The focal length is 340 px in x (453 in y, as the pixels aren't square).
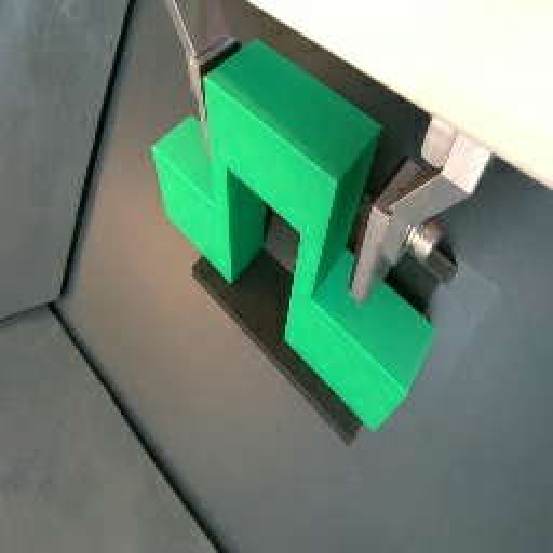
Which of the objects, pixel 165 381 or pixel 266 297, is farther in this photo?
pixel 165 381

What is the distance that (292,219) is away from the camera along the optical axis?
13.4 cm

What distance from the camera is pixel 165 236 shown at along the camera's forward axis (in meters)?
0.268

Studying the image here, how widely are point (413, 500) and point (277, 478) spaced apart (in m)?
0.091

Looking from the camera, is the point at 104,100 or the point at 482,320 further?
the point at 104,100

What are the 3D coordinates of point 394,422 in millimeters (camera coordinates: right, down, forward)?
(74, 65, 200)

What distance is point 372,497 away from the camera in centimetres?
21.0

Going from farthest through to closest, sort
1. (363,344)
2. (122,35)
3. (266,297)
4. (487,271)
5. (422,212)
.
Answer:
(122,35), (266,297), (487,271), (363,344), (422,212)

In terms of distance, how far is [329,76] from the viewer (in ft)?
0.650

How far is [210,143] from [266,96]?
3.4 centimetres

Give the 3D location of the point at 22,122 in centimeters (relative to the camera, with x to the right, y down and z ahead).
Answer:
(-19.9, -9.3, 26.8)

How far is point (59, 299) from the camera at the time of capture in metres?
0.342

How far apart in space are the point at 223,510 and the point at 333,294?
18.6cm

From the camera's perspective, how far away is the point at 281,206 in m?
0.134

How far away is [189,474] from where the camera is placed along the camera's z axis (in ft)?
0.919

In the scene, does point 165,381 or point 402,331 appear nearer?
point 402,331

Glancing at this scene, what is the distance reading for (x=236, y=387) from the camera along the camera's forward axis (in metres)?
0.250

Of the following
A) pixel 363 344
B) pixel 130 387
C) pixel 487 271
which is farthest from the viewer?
pixel 130 387

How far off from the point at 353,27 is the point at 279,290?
14.3 centimetres

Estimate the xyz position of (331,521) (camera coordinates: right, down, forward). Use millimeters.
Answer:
(41, 124, 225)

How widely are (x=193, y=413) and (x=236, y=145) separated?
19.1 cm

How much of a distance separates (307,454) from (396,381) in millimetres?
109

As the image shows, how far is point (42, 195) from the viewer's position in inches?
11.46
